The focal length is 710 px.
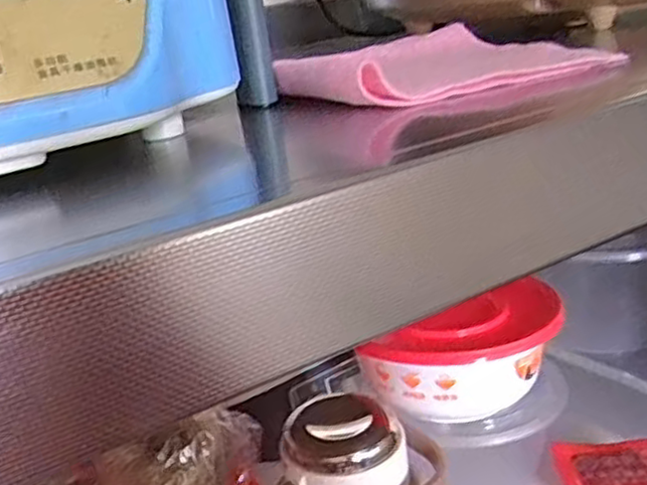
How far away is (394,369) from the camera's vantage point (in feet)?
1.67

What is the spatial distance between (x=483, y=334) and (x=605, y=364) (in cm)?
17.3

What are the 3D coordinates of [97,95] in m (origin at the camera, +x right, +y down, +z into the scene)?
(-0.080, -0.052, 0.248)

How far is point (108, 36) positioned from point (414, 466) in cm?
36.3

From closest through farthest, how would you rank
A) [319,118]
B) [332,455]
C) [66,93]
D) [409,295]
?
1. [66,93]
2. [319,118]
3. [332,455]
4. [409,295]

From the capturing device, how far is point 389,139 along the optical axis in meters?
0.31

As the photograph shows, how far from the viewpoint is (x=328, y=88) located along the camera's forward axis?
325mm

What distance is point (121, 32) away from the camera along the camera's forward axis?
26.0cm

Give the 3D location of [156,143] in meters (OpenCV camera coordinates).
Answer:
(-0.077, -0.045, 0.322)

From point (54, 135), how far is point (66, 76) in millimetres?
21

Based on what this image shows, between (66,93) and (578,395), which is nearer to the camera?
(66,93)

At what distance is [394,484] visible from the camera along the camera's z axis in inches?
18.60

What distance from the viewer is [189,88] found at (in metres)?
0.29

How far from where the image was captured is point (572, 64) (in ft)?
1.08

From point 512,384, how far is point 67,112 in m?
0.38

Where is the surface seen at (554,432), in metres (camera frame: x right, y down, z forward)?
(0.221, 0.181, 0.696)

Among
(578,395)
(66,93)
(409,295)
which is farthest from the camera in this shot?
(409,295)

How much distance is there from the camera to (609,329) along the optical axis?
2.068 ft

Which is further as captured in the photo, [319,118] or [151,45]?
[319,118]

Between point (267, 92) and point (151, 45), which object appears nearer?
point (151, 45)

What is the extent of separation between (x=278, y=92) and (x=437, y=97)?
9.6cm

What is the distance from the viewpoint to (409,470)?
1.608ft

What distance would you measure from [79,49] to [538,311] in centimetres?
39.9
